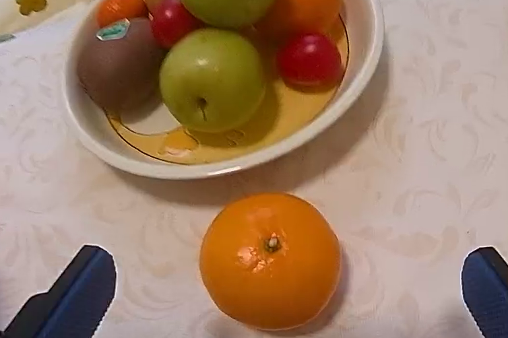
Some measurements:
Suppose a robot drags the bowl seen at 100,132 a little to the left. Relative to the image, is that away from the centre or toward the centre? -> away from the centre
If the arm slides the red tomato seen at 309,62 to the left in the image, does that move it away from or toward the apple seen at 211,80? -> toward
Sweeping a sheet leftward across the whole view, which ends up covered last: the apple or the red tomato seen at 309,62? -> the apple
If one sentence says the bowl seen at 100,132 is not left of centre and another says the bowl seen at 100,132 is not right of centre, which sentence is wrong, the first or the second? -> the first
